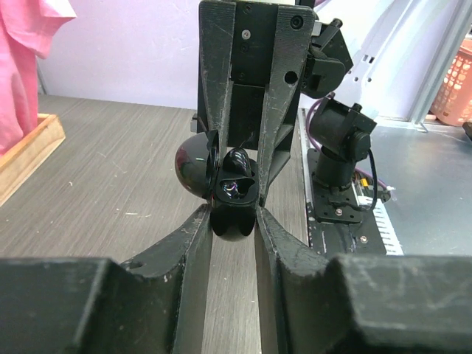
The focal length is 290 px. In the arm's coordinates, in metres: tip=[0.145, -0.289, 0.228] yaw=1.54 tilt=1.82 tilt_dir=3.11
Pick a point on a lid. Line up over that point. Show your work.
Lid: pixel (194, 166)
Going straight down, the gripper lands at: (231, 211)
Offset right in the picture ~ -0.017 m
Offset up in the picture ~ -0.008 m (measured parallel to the ground, though from here the point appears above the landing spot)
Picture right, in the arm's axes = (cos(yaw), sin(yaw)) = (cos(1.54), sin(1.54)) = (0.031, 1.000)
Picture up, in the arm's axes = (-sin(yaw), cos(yaw)) = (-1.000, 0.031)
Move = offset right * picture right + offset up * picture up = -0.017 * (0.031, 1.000) + (-0.008) * (-1.000, 0.031) = (0.007, -0.017) m
Goal = tip + move = (0.145, -0.289) + (0.007, -0.017) = (0.152, -0.306) m
Length of the move = sqrt(0.007**2 + (-0.017)**2) = 0.018 m
Lined up before the move (within 0.02 m)? 0.018 < 0.02, so yes
